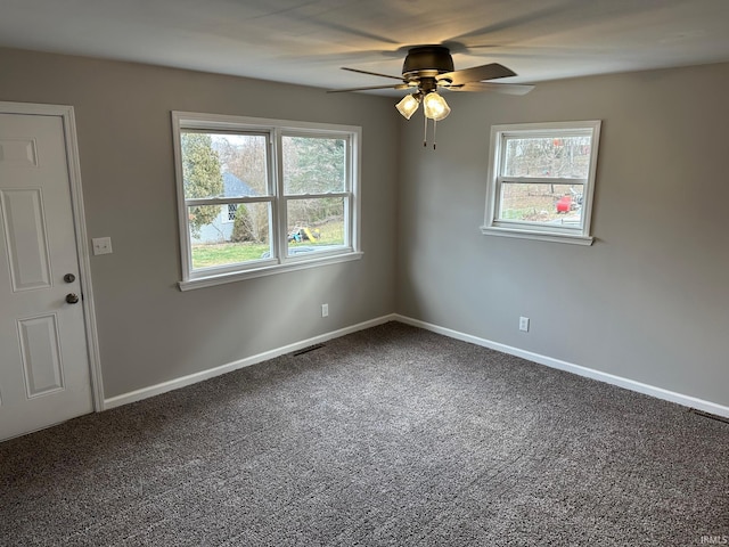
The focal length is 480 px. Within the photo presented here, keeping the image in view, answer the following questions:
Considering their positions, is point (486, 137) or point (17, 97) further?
point (486, 137)

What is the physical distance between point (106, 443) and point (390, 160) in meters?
3.48

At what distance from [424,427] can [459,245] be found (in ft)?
6.55

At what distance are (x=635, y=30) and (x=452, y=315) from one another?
3.02 metres

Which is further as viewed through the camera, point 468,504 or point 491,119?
point 491,119

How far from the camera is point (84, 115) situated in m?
2.99

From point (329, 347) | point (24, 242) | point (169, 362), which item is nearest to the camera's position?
point (24, 242)

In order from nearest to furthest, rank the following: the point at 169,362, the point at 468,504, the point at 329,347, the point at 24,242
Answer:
the point at 468,504 → the point at 24,242 → the point at 169,362 → the point at 329,347

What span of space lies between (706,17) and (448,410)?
2597mm

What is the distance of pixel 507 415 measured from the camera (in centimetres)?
332

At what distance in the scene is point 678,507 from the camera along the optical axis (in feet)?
7.94

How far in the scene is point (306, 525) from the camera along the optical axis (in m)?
2.30

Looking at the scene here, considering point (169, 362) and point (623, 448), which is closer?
point (623, 448)

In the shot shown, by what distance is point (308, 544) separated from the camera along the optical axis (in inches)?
86.0

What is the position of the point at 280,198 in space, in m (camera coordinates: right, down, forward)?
(-0.71, -0.64, 4.10)

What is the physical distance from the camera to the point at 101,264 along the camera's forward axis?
3.19 m

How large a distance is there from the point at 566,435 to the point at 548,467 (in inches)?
16.3

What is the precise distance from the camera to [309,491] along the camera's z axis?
2537mm

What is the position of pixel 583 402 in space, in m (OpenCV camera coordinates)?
(1.60, 0.94, 3.50)

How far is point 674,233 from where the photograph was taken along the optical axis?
3352 millimetres

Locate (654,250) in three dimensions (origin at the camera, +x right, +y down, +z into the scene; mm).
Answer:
(2089, -168, 3463)

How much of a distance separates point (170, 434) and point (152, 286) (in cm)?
104

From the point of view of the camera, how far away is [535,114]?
389 centimetres
